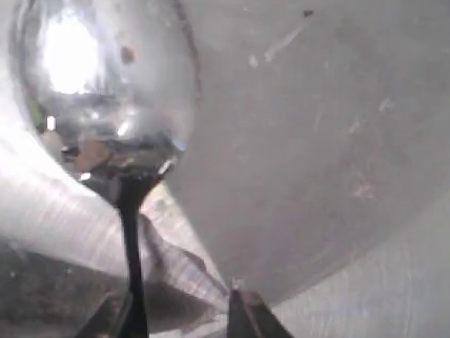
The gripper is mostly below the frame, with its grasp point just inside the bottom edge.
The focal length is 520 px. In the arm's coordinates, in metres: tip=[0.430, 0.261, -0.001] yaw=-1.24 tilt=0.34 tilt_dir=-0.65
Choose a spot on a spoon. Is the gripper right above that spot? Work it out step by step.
Spoon: pixel (95, 104)
Spot straight below the gripper: (172, 311)
Error right in the picture ≈ -0.020 m
Error up in the picture ≈ 0.050 m
Picture right, in the arm's axes = (cos(yaw), sin(yaw)) = (cos(-1.24), sin(-1.24)) = (0.325, -0.946)
Picture up, in the arm's axes = (-sin(yaw), cos(yaw)) = (0.946, 0.325)
Move = error right * picture right + error up * picture up = -0.020 * (0.325, -0.946) + 0.050 * (0.946, 0.325) = (0.041, 0.035) m
Goal = tip + move = (0.430, 0.261) + (0.041, 0.035) = (0.471, 0.296) m
Distance to move = sqrt(0.041^2 + 0.035^2) = 0.054 m
Lined up (within 0.02 m)? 0.054 >= 0.02, so no
